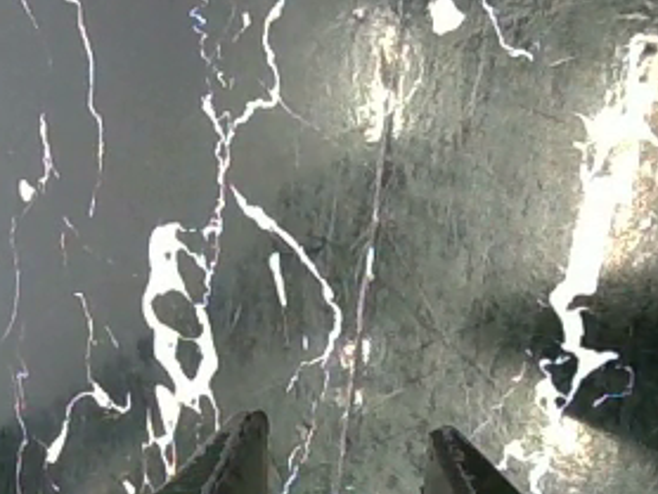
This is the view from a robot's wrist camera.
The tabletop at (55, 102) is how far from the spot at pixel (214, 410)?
About 8.6cm.
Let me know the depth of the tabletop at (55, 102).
About 23.2cm.
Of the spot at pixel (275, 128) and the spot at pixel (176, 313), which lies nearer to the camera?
The spot at pixel (275, 128).
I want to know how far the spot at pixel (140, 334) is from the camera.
About 22.7cm.
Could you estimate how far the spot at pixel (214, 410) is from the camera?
About 21.5cm.
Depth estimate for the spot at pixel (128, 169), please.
About 21.9cm.
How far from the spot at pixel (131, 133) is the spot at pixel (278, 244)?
About 4.9cm.
